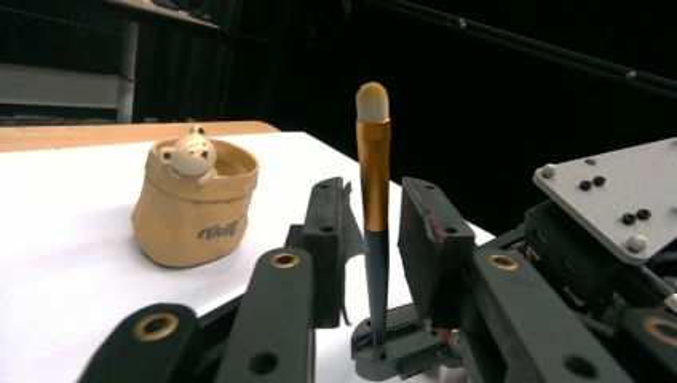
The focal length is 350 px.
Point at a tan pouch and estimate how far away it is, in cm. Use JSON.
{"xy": [195, 211], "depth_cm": 23.6}
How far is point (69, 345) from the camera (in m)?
0.184
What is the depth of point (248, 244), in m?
0.309
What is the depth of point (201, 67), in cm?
179.3
